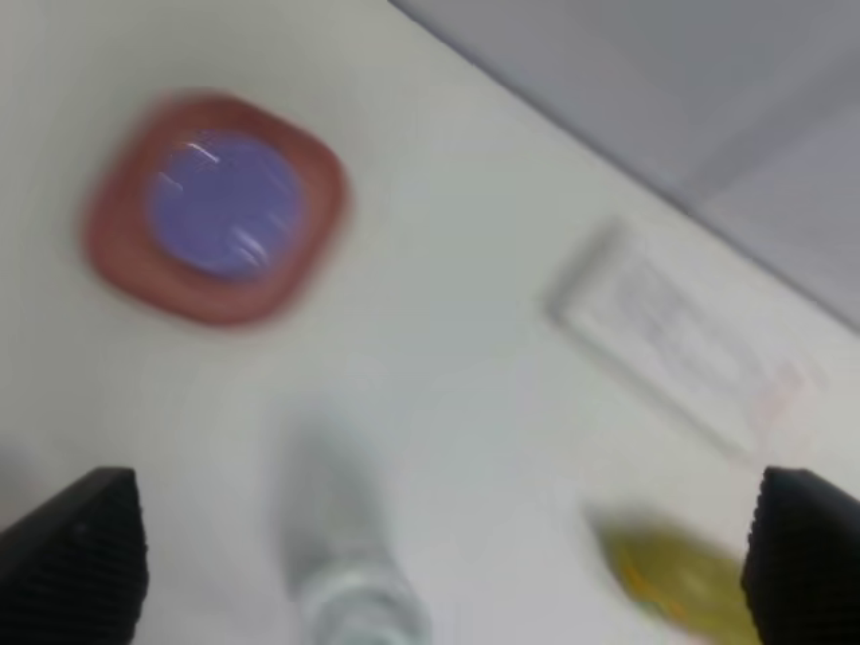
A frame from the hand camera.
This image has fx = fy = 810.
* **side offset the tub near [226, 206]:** left: 0.116 m
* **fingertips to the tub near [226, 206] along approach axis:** 0.347 m
